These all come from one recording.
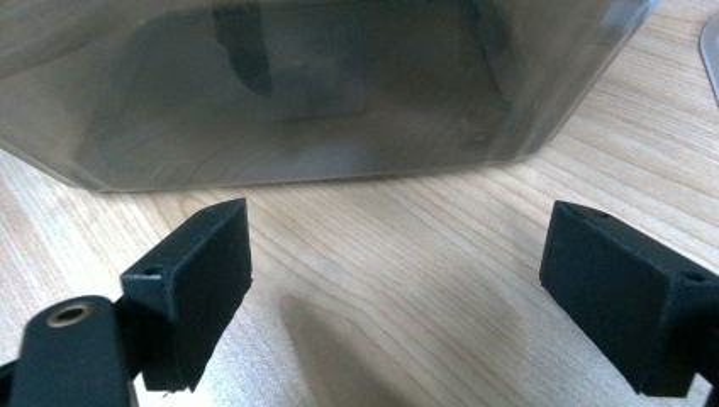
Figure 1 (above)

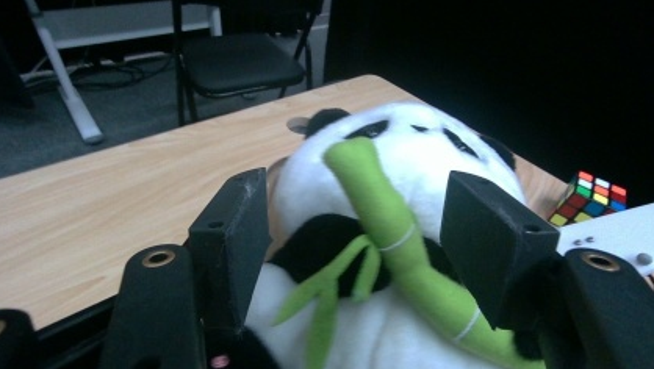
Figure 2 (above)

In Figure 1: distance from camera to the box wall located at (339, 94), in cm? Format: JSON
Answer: {"result_cm": 9.5}
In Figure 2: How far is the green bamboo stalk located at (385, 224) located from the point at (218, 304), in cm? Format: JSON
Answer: {"result_cm": 6.4}
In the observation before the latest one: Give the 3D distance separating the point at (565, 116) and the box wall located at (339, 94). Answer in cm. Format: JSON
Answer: {"result_cm": 7.4}
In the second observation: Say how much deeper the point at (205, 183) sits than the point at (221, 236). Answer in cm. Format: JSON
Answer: {"result_cm": 34.9}
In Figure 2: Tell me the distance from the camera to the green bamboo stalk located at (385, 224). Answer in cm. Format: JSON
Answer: {"result_cm": 11.9}
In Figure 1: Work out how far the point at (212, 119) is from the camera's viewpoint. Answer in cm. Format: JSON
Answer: {"result_cm": 10.3}
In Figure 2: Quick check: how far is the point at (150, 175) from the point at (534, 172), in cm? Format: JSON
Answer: {"result_cm": 54.0}
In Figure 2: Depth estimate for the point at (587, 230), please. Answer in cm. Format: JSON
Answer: {"result_cm": 23.1}
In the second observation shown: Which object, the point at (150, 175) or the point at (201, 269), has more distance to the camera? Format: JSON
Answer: {"result": "point at (150, 175)"}
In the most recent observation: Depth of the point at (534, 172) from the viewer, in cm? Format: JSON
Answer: {"result_cm": 51.2}
